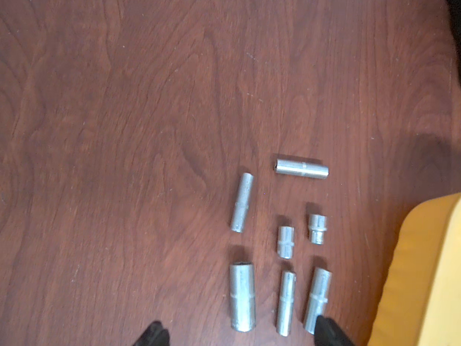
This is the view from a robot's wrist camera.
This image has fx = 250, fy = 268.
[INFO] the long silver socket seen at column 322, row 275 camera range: 207 mm
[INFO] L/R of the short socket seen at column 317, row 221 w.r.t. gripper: Right
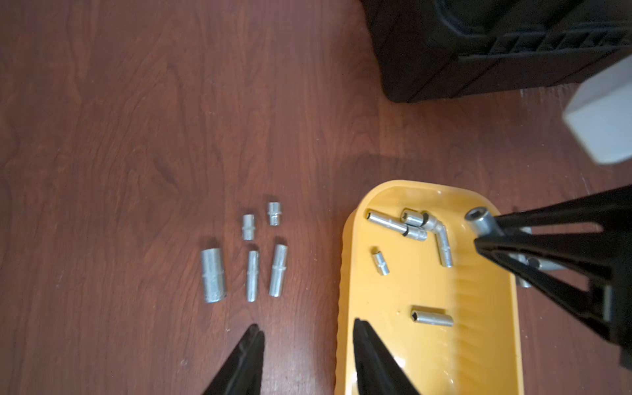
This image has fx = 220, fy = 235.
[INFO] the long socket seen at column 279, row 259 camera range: 228 mm
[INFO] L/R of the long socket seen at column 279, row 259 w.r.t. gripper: Left
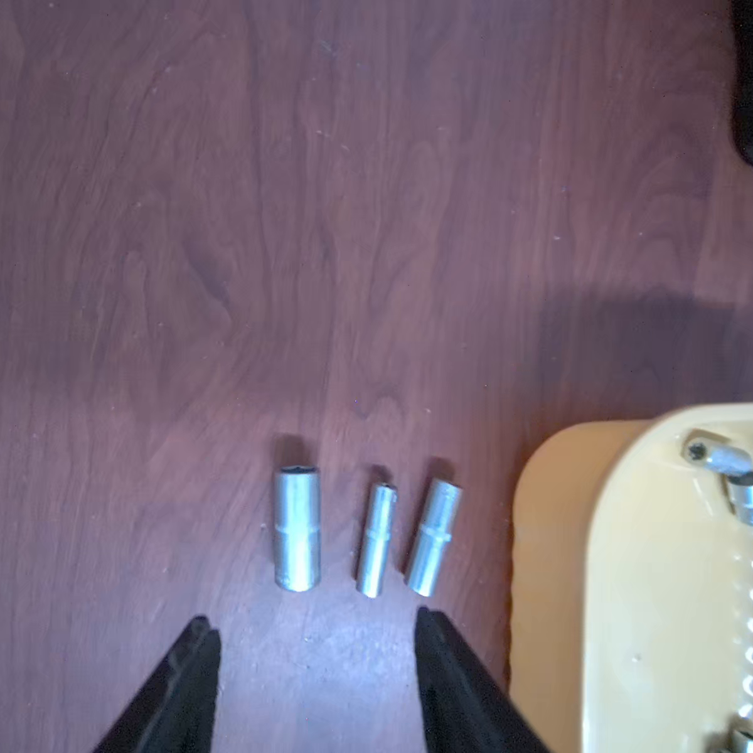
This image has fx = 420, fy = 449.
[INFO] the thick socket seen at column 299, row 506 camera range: 175 mm
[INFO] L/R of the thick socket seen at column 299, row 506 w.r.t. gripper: Left
